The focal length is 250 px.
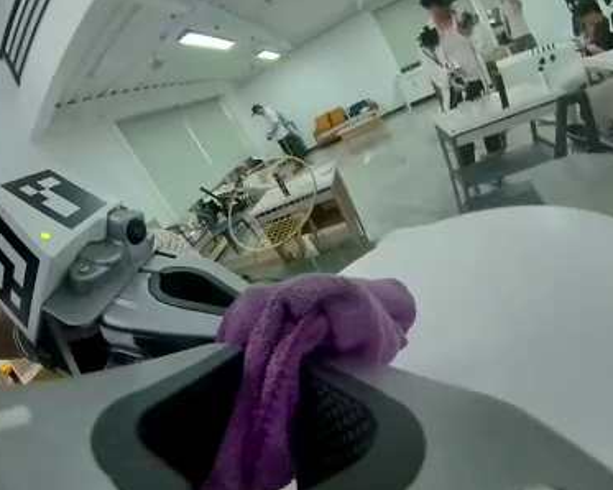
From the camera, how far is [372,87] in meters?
4.726

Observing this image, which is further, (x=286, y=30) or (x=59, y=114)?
(x=286, y=30)

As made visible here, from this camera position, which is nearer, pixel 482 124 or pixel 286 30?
pixel 482 124

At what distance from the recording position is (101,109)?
2.341 meters

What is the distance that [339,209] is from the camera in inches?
63.17

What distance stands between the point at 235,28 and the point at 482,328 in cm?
421.7

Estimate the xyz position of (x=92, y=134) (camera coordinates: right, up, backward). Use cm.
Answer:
(-263.8, 136.9, -224.2)

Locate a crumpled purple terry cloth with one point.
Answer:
(318, 311)

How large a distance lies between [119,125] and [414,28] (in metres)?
5.729

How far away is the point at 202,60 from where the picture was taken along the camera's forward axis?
3.180 meters

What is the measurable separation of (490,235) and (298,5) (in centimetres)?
451.8

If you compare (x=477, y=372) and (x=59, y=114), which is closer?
(x=477, y=372)

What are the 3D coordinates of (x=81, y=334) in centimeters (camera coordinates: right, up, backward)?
(-11.4, -5.0, -9.5)

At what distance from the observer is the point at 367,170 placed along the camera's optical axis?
3.299 metres

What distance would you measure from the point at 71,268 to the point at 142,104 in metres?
4.273

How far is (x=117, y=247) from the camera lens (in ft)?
0.420

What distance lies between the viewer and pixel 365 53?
4.355 metres

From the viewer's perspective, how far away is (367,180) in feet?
10.075
